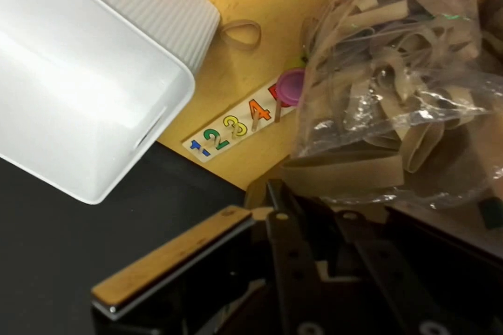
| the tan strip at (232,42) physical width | 5 cm |
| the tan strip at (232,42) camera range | 44 cm |
